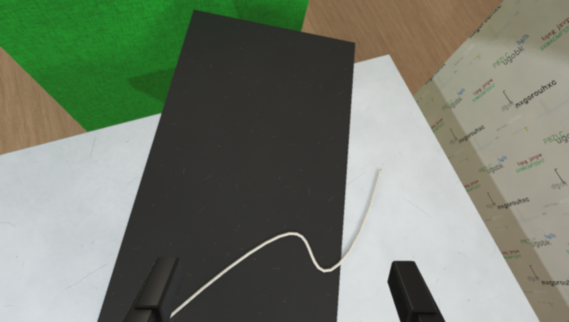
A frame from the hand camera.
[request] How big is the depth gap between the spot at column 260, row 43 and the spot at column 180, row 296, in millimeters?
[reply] About 131 mm further away.
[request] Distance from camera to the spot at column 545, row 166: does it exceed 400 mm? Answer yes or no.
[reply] yes
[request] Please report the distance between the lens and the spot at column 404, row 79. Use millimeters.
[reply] About 1446 mm from the camera.
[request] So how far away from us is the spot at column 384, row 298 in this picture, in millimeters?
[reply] 384 mm.
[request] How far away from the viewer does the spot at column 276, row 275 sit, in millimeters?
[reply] Approximately 375 mm.
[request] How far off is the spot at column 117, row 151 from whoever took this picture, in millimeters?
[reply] 402 mm, roughly.
